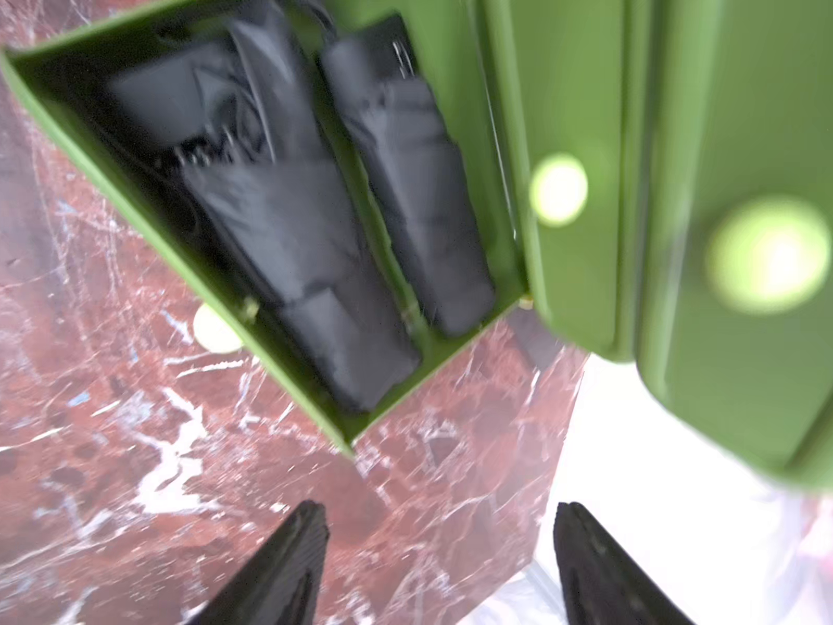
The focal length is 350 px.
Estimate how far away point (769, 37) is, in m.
0.073
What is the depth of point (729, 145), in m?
0.088
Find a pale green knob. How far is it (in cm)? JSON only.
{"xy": [771, 241], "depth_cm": 8.4}
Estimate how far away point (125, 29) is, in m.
0.108
